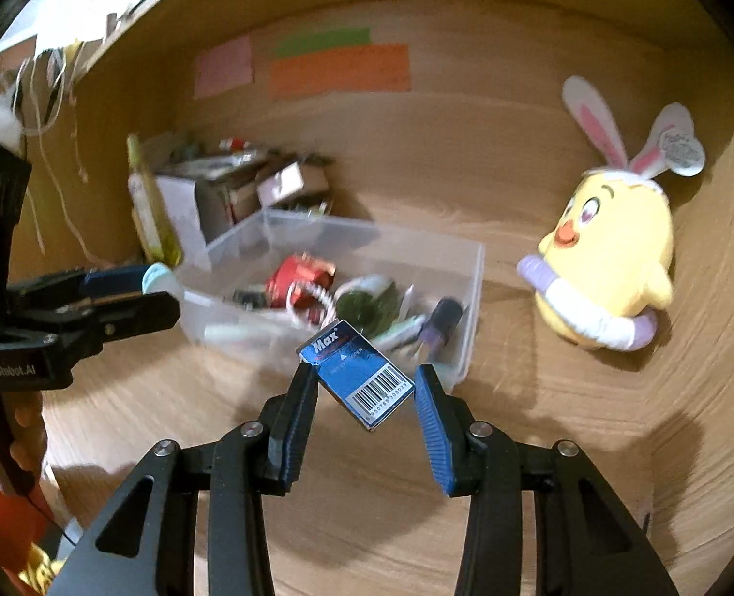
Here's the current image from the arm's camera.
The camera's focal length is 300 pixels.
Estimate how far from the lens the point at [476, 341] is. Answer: 27.0 cm.
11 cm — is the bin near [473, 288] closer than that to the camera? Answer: No.
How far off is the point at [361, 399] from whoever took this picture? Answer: 11.6 cm.
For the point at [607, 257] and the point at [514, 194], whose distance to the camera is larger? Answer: The point at [514, 194].
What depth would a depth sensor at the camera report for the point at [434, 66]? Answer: 26.2 cm.
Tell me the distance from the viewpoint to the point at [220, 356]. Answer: 26.1 cm.
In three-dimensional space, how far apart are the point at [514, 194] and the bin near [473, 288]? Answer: 19.0 cm.
